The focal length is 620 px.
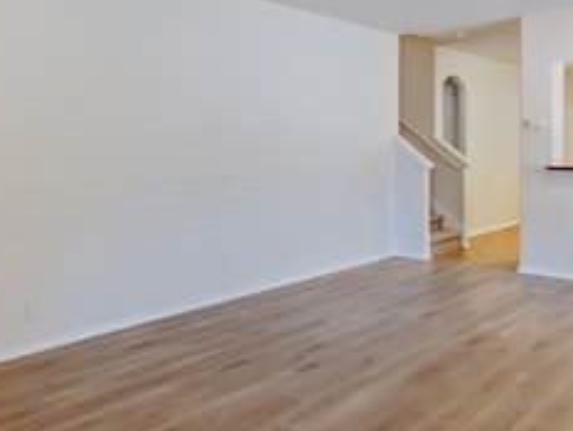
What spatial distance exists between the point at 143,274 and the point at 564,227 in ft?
13.6

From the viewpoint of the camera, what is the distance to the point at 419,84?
8583mm

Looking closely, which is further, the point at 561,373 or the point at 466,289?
the point at 466,289

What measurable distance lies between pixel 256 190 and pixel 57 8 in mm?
2372

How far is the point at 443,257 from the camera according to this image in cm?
747

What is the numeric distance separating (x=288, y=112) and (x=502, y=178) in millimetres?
5402

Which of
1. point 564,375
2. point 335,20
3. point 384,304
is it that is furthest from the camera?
point 335,20

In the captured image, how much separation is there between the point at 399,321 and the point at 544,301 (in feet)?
4.75

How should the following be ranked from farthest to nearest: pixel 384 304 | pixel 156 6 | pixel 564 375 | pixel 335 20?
pixel 335 20
pixel 384 304
pixel 156 6
pixel 564 375

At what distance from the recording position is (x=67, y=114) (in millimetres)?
4010

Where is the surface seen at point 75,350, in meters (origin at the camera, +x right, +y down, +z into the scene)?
(-1.39, 0.86, 4.06)

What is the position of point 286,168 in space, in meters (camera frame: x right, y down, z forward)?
(-0.02, -0.47, 5.87)

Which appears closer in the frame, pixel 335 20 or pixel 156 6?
pixel 156 6

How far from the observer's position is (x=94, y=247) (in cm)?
429

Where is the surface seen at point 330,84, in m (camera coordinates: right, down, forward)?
(0.43, -1.37, 6.32)

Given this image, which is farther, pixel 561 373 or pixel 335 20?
pixel 335 20

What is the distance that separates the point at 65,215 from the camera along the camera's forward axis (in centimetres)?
408

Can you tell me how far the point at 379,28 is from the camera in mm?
6817

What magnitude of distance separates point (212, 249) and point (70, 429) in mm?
2360

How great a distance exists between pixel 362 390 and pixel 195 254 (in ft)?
6.58

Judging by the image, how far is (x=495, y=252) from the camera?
7.83 metres

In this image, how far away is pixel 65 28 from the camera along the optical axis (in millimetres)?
3948

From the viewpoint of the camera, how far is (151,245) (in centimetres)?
469
